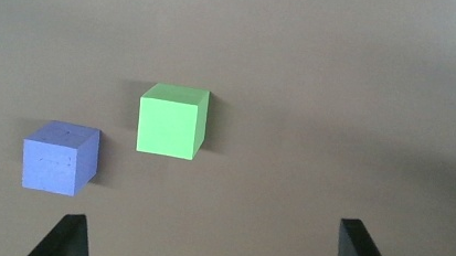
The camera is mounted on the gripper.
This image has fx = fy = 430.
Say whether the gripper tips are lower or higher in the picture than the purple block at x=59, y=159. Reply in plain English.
In the picture, the gripper tips appear lower than the purple block at x=59, y=159.
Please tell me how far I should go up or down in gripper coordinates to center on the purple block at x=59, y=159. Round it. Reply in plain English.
The TCP, moving up or down in the end effector's frame to center on the purple block at x=59, y=159, needs to go 5 centimetres down.
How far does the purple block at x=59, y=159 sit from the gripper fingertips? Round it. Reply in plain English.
The gap between the jaw tips and the purple block at x=59, y=159 is about 36 centimetres.
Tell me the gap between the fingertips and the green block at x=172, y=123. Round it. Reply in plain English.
The distance from the fingertips to the green block at x=172, y=123 is 28 centimetres.
